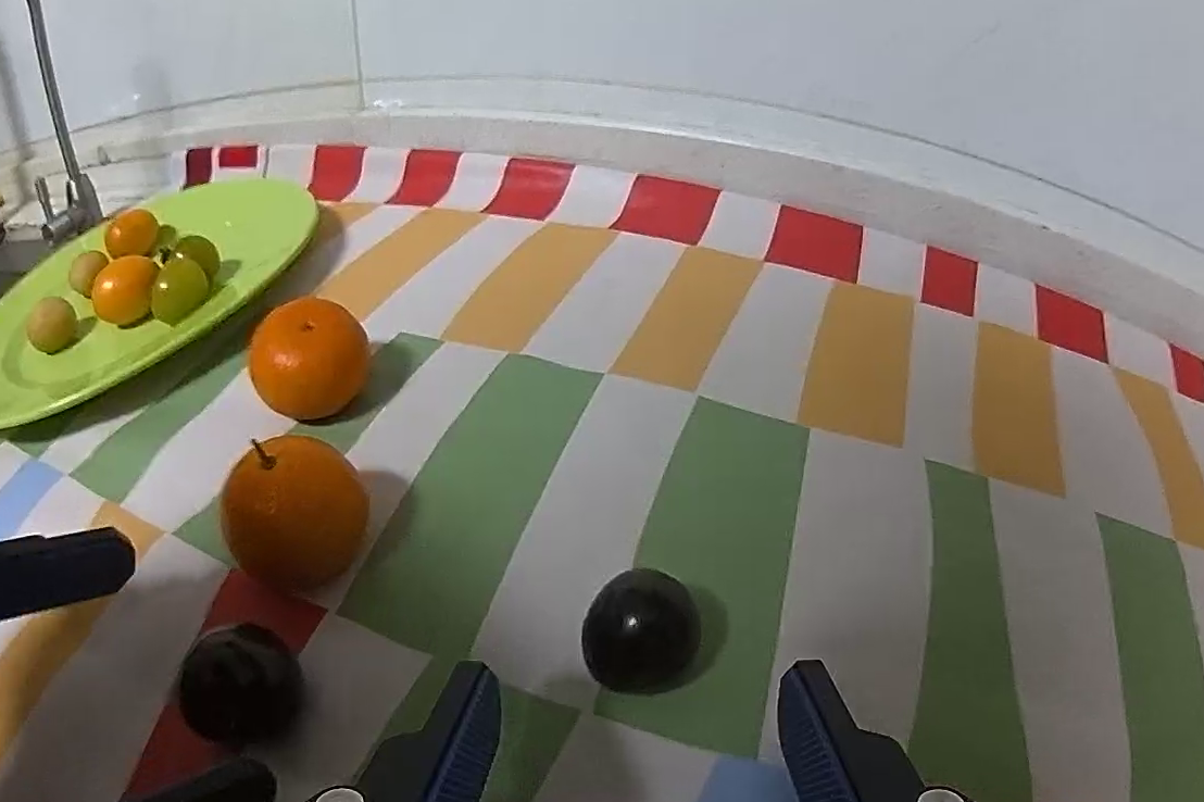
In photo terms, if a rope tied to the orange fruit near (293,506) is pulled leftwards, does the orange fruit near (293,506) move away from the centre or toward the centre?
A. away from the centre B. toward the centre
A. away from the centre
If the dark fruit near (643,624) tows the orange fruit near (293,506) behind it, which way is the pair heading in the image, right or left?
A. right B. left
A. right
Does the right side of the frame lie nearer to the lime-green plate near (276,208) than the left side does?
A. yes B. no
B. no
